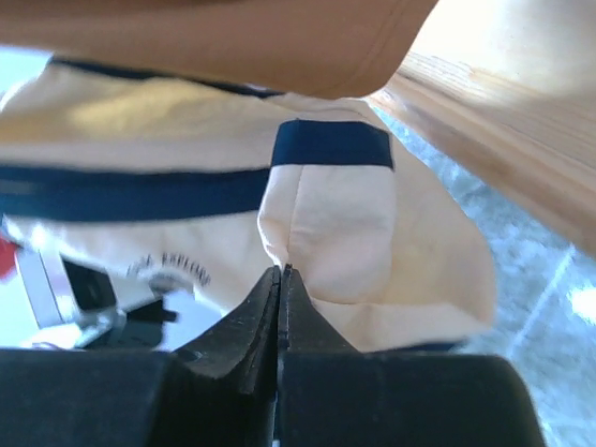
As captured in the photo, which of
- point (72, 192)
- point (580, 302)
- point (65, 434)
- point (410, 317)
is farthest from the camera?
point (580, 302)

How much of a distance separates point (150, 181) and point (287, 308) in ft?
0.379

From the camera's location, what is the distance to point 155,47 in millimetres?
171

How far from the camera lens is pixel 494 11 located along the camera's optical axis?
262mm

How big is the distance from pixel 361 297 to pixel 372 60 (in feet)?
0.391

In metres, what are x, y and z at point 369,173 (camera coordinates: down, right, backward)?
(-0.019, 0.027, -0.162)

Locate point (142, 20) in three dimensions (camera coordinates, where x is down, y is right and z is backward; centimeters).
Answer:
(-8.0, -6.1, -16.5)

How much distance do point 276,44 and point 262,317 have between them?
136 mm

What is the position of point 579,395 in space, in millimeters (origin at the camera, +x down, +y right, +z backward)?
(88, 144, -213)

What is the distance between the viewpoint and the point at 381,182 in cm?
16.1

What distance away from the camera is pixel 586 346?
0.685 feet

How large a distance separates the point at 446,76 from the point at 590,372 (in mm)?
213

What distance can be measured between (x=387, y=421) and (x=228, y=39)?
178 millimetres

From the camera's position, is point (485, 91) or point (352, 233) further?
point (485, 91)

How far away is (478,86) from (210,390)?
0.287 meters

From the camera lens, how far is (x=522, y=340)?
248 mm

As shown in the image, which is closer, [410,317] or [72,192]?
[410,317]

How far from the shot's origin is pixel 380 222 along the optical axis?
154mm

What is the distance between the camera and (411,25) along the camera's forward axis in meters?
0.201

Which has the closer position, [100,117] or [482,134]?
[100,117]

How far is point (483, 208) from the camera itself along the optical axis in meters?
0.277

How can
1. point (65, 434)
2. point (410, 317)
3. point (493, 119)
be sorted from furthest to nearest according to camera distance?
point (493, 119) → point (410, 317) → point (65, 434)

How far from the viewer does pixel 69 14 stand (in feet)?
0.509
